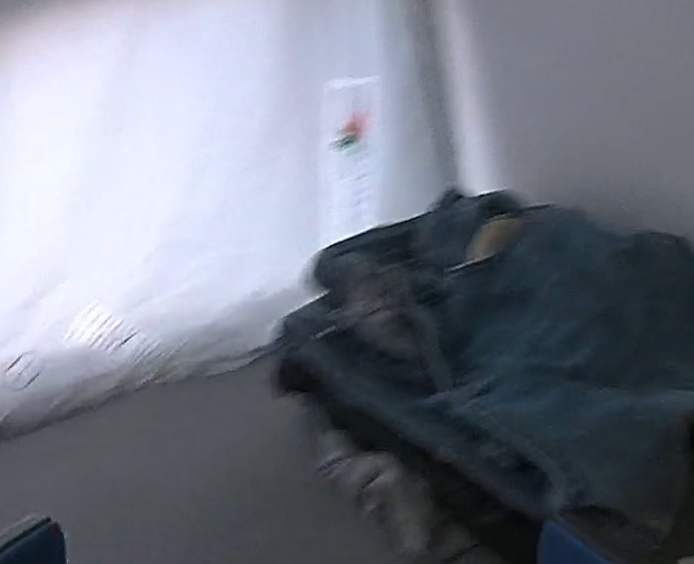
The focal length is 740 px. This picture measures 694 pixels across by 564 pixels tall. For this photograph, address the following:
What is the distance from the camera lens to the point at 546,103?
2.093ft

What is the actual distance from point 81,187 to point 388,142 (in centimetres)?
31.2

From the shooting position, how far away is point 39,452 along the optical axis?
26.65 inches

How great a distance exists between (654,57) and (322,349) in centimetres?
32.9

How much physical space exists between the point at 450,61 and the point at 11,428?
601 mm

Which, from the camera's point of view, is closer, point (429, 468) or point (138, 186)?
point (429, 468)

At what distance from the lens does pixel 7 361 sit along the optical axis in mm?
689

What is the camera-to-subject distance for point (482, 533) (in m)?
0.450

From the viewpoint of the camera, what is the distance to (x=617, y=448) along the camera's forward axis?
377 millimetres

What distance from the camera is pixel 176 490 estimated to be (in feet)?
1.958

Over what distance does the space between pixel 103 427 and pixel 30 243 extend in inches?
7.72

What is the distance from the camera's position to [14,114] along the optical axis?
0.610 m

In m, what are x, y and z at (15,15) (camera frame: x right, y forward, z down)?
(-0.288, 0.578, -0.240)

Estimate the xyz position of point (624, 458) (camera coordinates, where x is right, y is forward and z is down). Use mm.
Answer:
(150, 371, 93)

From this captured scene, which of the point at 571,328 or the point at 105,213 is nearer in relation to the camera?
the point at 571,328

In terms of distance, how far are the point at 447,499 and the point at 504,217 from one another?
0.223 meters

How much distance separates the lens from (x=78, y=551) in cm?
54.2

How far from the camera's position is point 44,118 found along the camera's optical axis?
623 millimetres

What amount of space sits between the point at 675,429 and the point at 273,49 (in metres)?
0.499

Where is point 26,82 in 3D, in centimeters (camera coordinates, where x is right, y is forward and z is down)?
(-28.4, 60.4, -18.3)
